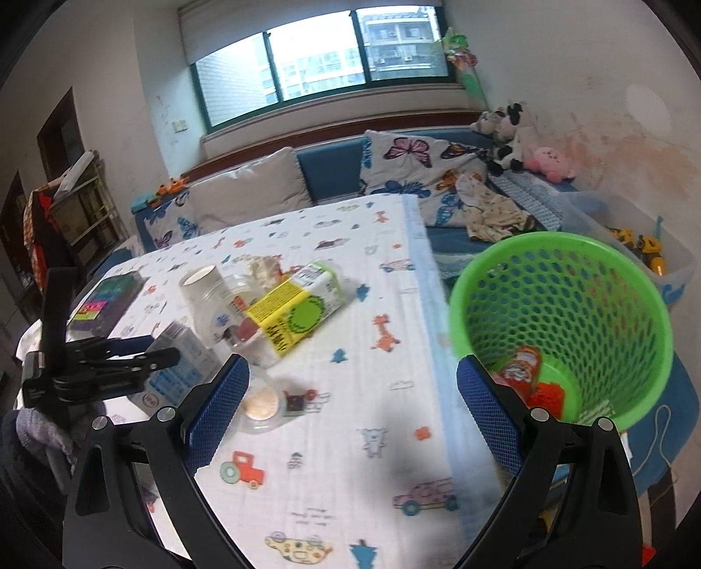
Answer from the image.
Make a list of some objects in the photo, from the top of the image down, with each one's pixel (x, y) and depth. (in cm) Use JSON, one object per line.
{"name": "pink plush toy", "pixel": [556, 166], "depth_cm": 76.1}
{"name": "butterfly print pillow", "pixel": [428, 169], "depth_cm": 106.7}
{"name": "beige pillow", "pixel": [274, 184], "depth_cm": 113.7}
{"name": "butterfly print pillow", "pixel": [173, 222], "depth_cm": 122.7}
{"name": "yellow and green package", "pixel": [294, 309], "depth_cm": 26.4}
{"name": "clear plastic jar", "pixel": [217, 316], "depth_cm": 24.3}
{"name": "red bottle", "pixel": [521, 373], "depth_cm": 32.3}

